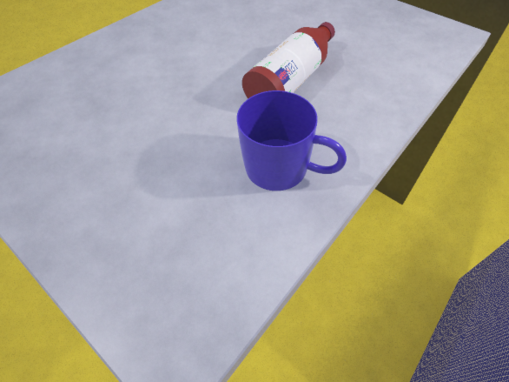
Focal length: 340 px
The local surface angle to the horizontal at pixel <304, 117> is 89 degrees.
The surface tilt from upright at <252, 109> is 1 degree.
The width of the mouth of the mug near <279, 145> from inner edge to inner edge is 8.7 cm.
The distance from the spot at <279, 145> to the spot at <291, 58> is 12.9 cm.
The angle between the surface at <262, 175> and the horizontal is 86 degrees.
